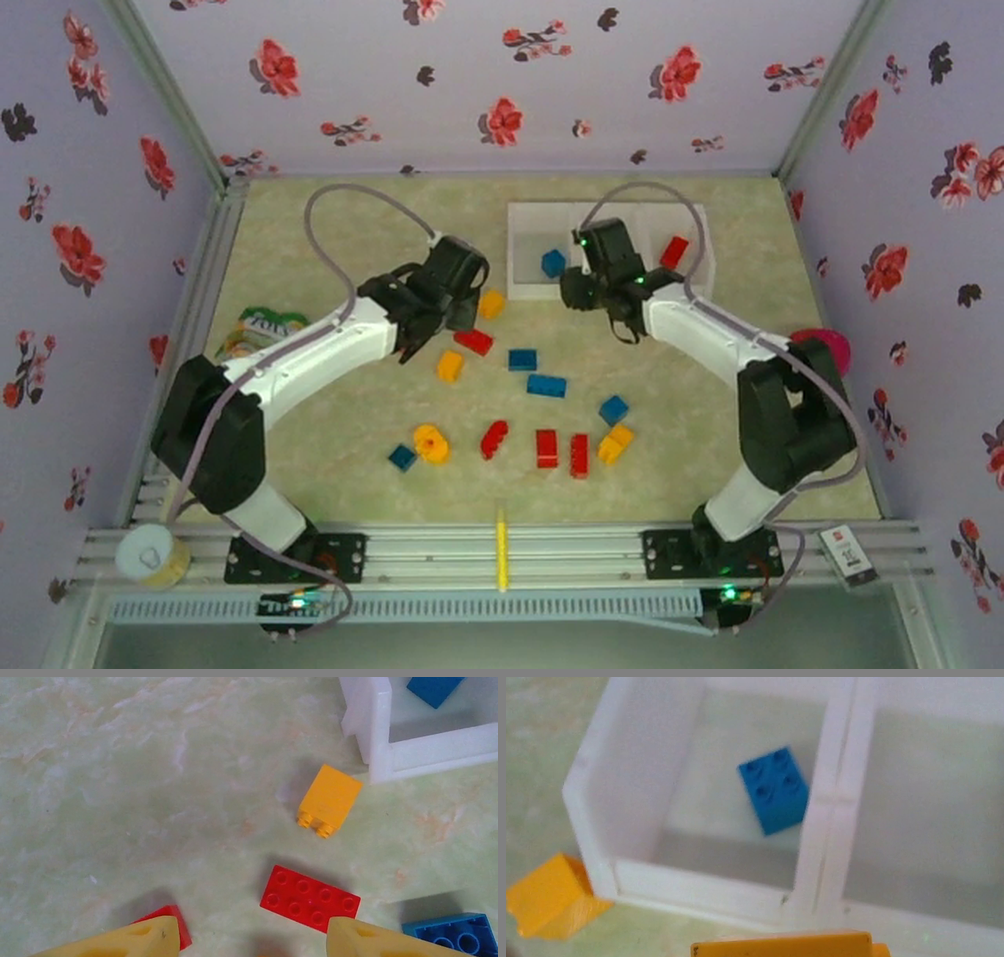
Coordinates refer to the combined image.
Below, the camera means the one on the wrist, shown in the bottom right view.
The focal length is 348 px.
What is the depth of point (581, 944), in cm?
21.4
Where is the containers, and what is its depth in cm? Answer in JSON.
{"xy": [814, 900], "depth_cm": 16.1}
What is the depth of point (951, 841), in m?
0.216
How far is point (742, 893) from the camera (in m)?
0.173
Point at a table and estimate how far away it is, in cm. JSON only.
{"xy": [637, 945], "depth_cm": 21.2}
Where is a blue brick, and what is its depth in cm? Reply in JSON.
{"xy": [774, 787], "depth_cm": 19.0}
